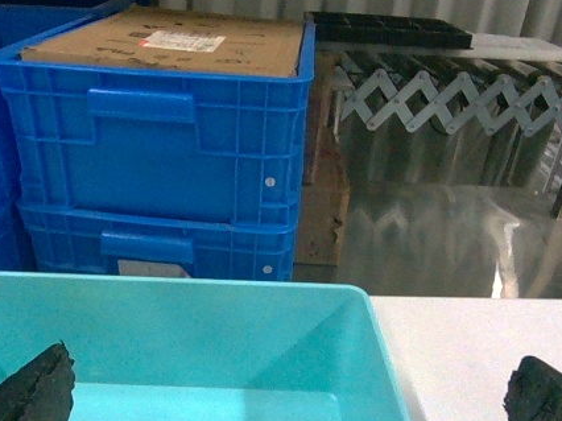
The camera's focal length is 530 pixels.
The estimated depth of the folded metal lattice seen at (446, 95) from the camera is 1.47 metres.
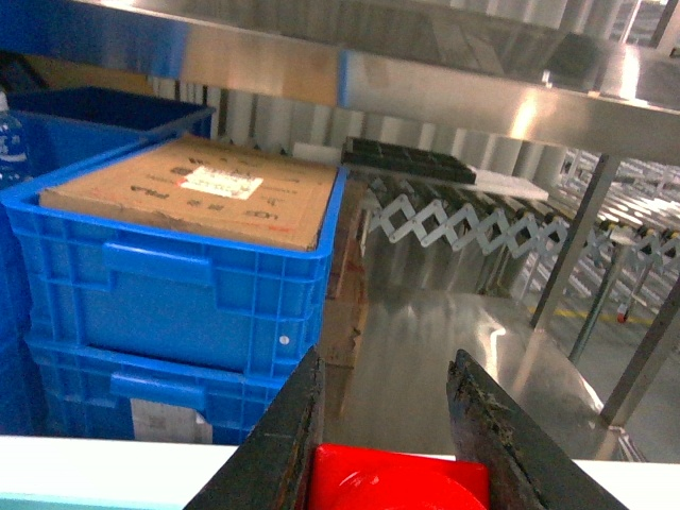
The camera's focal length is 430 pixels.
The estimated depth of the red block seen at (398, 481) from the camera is 0.07 metres.
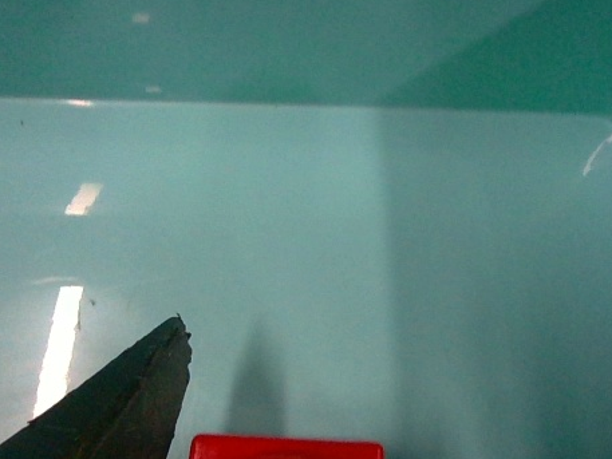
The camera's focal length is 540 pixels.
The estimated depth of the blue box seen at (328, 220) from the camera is 0.14 metres.
